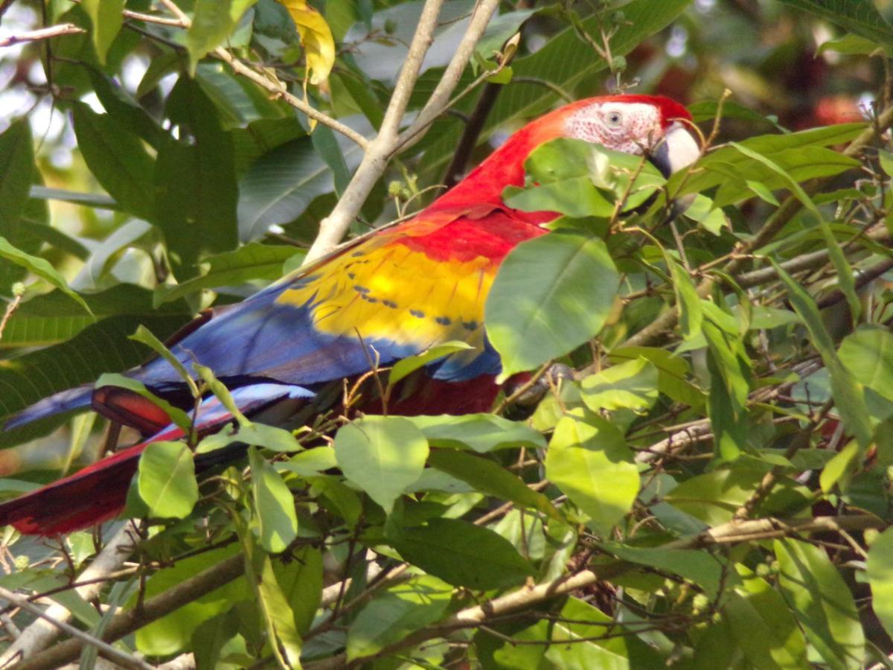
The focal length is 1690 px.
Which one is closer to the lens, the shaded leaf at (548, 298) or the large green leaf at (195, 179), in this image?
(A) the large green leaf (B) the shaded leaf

(B) the shaded leaf

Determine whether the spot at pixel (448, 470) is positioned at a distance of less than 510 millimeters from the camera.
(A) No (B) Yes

(A) No

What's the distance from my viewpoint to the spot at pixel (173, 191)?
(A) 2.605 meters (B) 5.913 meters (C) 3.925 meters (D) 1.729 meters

(D) 1.729 meters

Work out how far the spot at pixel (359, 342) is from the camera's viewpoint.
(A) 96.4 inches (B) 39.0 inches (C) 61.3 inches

(C) 61.3 inches

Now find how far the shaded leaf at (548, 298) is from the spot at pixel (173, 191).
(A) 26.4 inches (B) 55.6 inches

(A) 26.4 inches

